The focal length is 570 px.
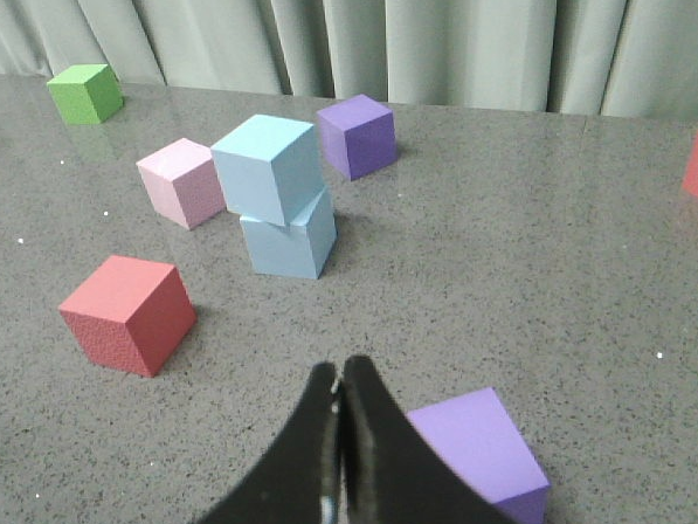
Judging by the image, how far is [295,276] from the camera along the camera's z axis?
50.0 cm

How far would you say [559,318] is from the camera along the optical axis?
43.5 cm

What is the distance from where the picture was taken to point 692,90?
0.631 m

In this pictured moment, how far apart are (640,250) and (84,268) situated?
0.492 m

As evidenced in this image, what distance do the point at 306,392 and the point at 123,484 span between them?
324 millimetres

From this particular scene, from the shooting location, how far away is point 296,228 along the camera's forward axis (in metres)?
0.460

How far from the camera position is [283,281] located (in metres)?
0.498

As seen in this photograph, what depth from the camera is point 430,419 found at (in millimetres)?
310

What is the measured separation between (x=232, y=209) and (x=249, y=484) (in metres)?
0.416

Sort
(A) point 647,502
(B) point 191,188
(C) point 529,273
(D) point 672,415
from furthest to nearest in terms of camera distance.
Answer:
(B) point 191,188
(C) point 529,273
(D) point 672,415
(A) point 647,502

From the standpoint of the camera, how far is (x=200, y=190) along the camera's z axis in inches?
22.15

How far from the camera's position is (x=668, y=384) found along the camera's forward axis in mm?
383

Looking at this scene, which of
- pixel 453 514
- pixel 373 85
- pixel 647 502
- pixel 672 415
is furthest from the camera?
pixel 373 85

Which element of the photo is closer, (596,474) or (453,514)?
(453,514)

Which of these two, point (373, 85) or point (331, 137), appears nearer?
point (331, 137)

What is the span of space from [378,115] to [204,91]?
1.159 ft

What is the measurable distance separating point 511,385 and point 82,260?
0.408 metres

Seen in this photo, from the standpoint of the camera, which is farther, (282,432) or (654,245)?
(654,245)

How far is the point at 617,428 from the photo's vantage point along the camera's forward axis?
0.363 m

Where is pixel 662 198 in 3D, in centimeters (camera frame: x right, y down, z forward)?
(28.3, -5.8, 52.9)

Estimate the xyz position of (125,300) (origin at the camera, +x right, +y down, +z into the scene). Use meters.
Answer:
(-0.159, 0.027, 0.410)

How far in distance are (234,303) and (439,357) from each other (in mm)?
177

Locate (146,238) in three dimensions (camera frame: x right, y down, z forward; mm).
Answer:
(-201, -24, 570)
